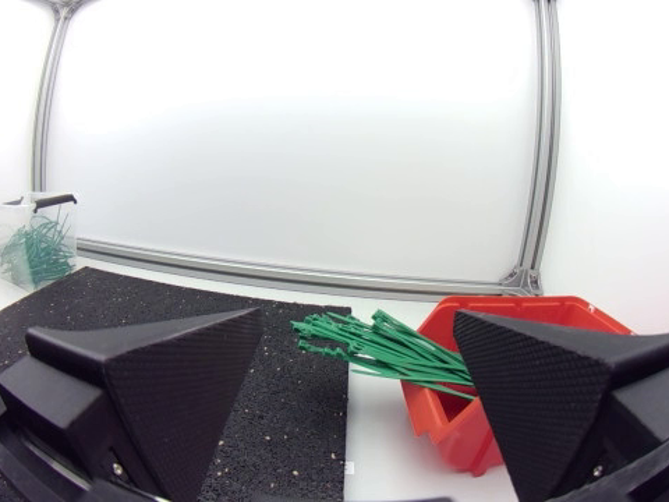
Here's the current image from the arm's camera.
Question: Identify whichever of pixel (241, 66) and pixel (530, 451) lies farther from the camera.
Answer: pixel (241, 66)

Question: camera to pixel (342, 325) distance pls
I need it in centimetres.
Answer: 29.2 centimetres

Question: camera distance: pixel (248, 488) less than pixel (141, 36)?
Answer: yes

Question: From the camera, how far is pixel (374, 294)? I need it in centimetres.
Answer: 61.1 centimetres

Question: What distance is there between pixel (248, 488) and pixel (342, 325)? I need it in centimetres.
Answer: 17.3 centimetres

